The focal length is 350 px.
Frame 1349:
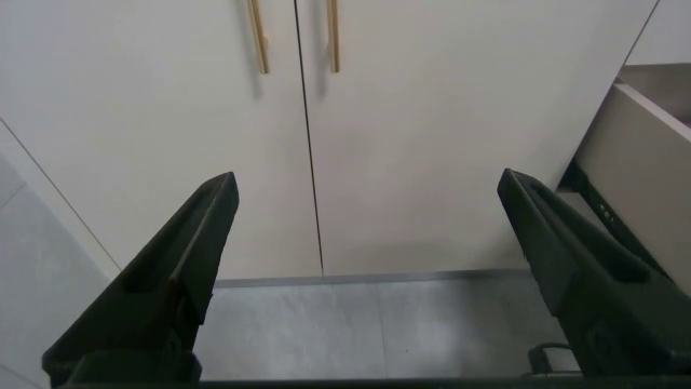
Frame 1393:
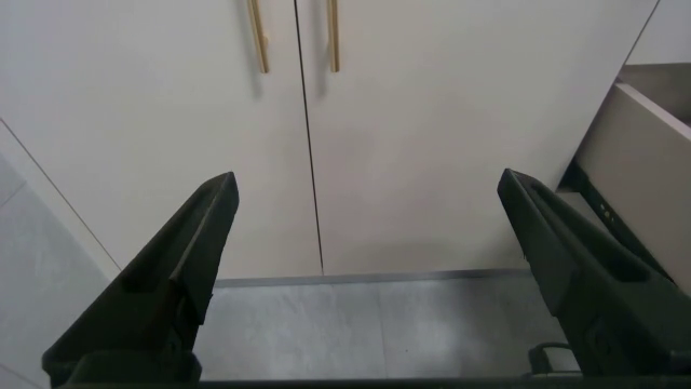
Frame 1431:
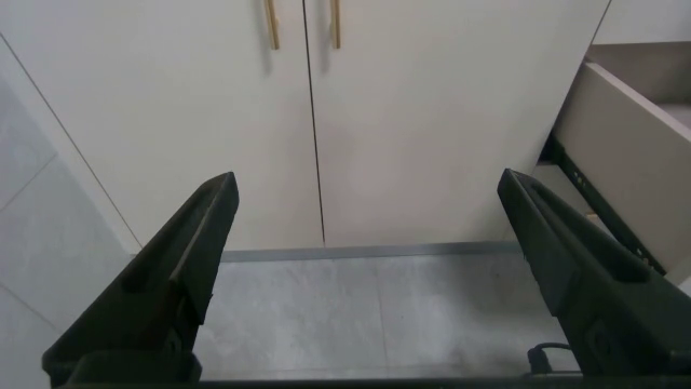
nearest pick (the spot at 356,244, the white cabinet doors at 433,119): The white cabinet doors at 433,119.
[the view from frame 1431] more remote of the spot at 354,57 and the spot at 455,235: The spot at 455,235.
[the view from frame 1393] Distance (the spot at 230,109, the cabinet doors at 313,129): 4.4 in.
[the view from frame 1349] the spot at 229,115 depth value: 18.3 in.
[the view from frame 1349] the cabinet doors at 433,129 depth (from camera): 19.8 in.
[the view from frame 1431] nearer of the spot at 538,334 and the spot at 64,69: The spot at 64,69.
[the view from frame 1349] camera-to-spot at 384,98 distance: 18.3 in.
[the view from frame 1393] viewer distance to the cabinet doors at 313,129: 19.4 in.
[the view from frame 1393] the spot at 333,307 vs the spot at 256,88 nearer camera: The spot at 256,88.
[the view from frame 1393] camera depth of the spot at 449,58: 16.9 in.
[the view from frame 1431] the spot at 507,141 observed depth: 24.9 in.
